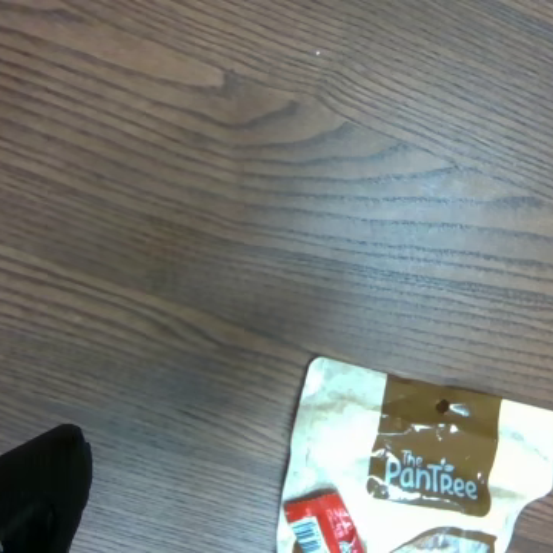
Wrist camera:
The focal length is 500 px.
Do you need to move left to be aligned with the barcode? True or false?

true

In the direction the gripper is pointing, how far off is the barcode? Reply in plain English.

The barcode: 10.7 cm.

